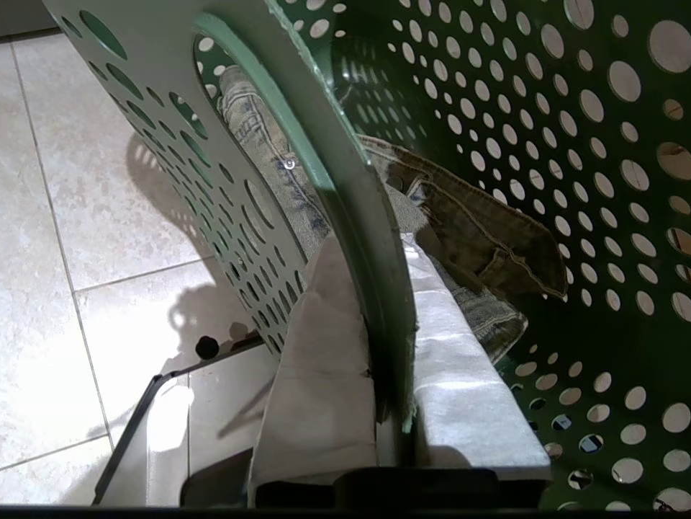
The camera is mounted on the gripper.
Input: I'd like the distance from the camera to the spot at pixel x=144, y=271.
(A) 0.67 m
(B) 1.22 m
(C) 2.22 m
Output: (A) 0.67 m
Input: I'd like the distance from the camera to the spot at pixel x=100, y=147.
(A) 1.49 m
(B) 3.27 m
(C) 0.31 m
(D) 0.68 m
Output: (D) 0.68 m
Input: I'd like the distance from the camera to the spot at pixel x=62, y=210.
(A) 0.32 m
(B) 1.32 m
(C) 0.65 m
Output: (C) 0.65 m
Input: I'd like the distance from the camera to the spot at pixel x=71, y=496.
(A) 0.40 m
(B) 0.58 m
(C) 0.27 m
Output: (B) 0.58 m
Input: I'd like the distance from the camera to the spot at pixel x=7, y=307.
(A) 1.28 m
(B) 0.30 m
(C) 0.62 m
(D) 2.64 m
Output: (C) 0.62 m
